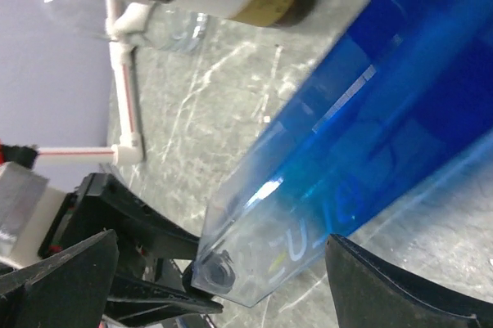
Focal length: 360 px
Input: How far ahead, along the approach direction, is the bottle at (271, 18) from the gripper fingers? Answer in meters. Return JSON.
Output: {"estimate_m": 0.186}
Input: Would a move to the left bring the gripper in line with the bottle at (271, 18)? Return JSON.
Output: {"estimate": false}
